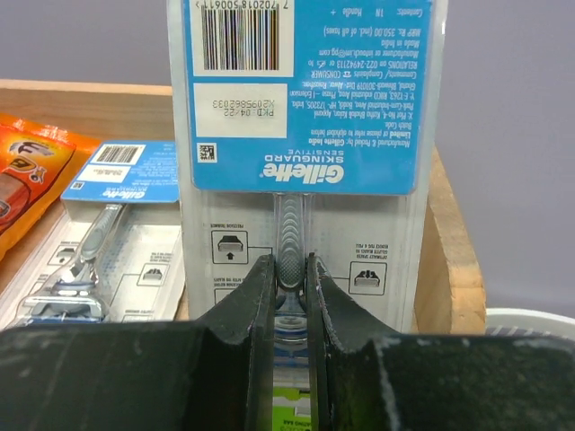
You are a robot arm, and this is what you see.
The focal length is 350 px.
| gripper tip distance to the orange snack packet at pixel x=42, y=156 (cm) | 22.0 |
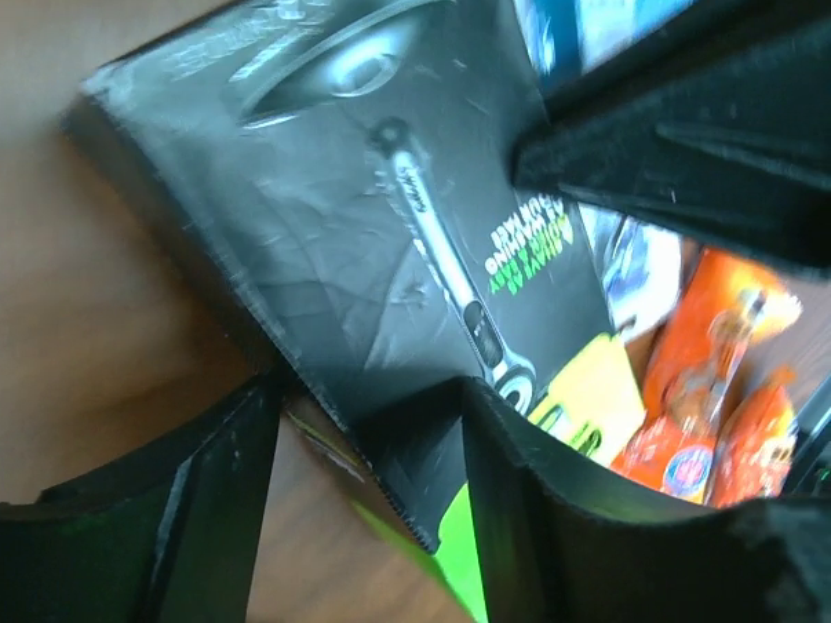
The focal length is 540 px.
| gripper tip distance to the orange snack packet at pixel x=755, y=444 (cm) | 32.6 |
